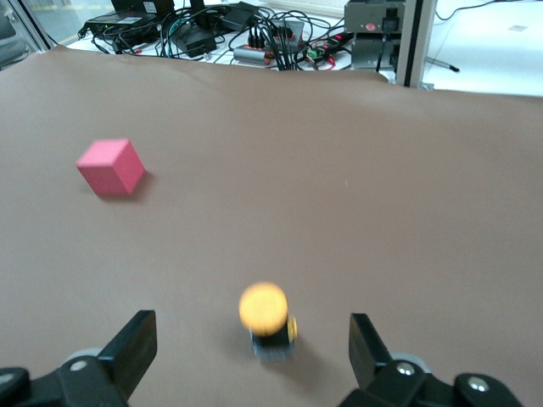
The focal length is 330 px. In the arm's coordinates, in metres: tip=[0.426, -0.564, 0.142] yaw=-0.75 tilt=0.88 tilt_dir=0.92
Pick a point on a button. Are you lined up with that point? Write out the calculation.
Button: at (264, 309)
Where the gripper would land if lowered straight down: below the image
Offset right in the image ≈ -0.006 m
Offset up in the image ≈ 0.050 m
Image right, in the arm's axes = (cos(yaw), sin(yaw)) = (cos(-0.75), sin(-0.75)) = (0.732, -0.682)
Image up, in the arm's axes = (-sin(yaw), cos(yaw)) = (0.682, 0.732)
Move = offset right · image right + offset up · image up = -0.006 · (0.732, -0.682) + 0.050 · (0.682, 0.732) = (0.030, 0.041) m
Target = tip + move = (0.426, -0.564) + (0.030, 0.041) = (0.456, -0.523) m
Length of the move = √(0.030² + 0.041²) = 0.051 m
Lined up (within 0.02 m)? 0.051 ≥ 0.02, so no
